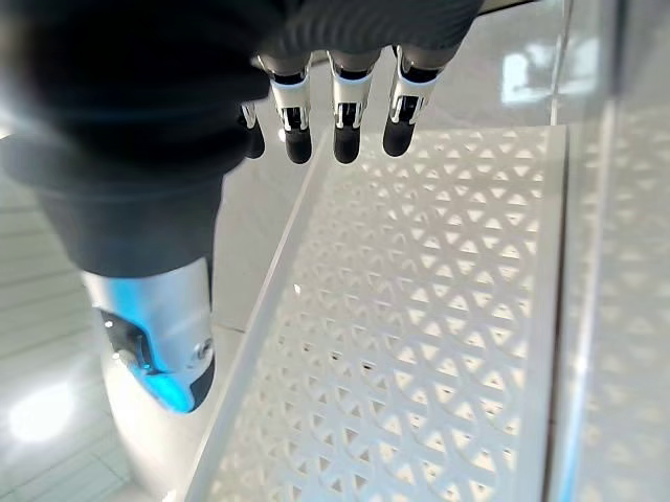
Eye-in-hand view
Looking at this photo, what's the depth of the point at (652,457) (centimetres)? Digits only.
Answer:
12
I need to know which is nearer the camera, the point at (60,60) or the point at (560,375).
Answer:
point at (60,60)
Estimate how far from the lens the point at (596,64) is. Report lengths in centimetres. Digits only.
Answer:
19
How far is the point at (195,325) from where the picture was taken (centimetres)? Digits only.
Answer:
8
